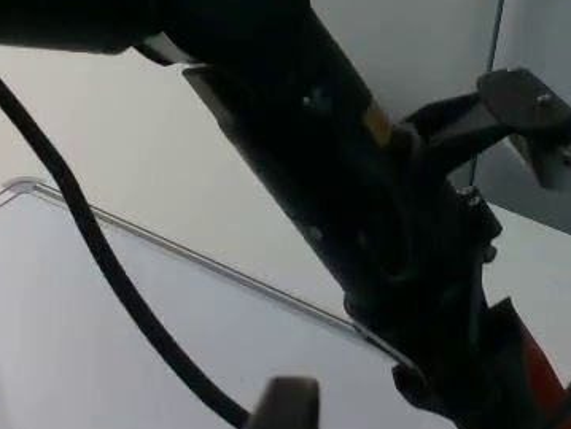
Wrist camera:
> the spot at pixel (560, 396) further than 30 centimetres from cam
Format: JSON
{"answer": true}
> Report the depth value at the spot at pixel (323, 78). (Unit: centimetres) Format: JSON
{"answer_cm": 34.0}
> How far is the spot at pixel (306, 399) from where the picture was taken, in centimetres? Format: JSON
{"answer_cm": 10.6}
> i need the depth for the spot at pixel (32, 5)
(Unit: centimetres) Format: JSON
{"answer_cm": 30.5}
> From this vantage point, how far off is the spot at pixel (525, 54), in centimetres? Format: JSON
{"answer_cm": 77.4}
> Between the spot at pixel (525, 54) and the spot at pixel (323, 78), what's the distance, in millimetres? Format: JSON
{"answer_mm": 478}
